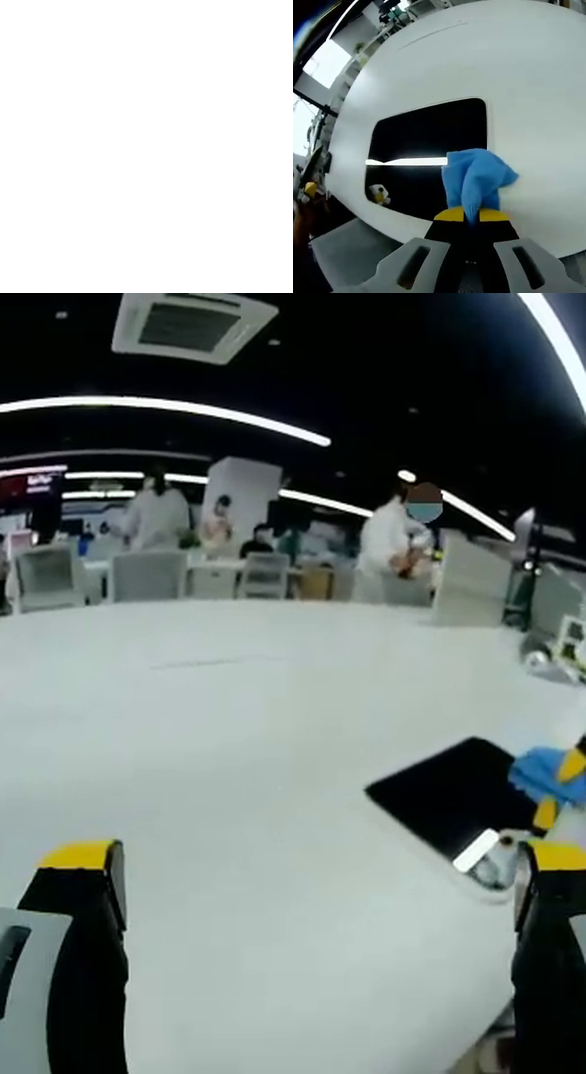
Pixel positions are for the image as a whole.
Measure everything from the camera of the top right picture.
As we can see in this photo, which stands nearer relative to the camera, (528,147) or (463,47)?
(528,147)

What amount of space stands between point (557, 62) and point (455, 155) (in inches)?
9.30

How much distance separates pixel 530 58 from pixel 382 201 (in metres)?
0.35

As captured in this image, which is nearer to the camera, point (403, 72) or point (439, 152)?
point (439, 152)

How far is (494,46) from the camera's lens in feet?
0.59

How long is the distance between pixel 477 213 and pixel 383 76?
0.44 m

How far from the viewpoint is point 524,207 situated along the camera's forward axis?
0.10 meters

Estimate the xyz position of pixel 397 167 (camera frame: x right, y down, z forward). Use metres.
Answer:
(-0.064, 0.030, 0.187)

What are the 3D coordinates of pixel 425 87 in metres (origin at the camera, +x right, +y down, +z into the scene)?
(-0.029, -0.106, 0.218)

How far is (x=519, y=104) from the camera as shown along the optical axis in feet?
0.43

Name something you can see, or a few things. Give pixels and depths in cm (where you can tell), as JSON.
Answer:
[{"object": "white table", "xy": [555, 110], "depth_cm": 10.5}, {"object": "dark rectangular mirror", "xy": [423, 137]}, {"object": "blue cleaning cloth", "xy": [474, 176], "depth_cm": 10.0}]

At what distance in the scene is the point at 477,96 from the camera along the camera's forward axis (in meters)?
0.16

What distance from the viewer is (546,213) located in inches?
3.34

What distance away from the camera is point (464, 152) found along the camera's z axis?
12.6 centimetres

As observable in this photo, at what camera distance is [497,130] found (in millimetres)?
136

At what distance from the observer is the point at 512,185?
4.43 inches

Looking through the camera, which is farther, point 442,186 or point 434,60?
point 434,60

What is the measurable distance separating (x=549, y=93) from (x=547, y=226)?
0.548 ft
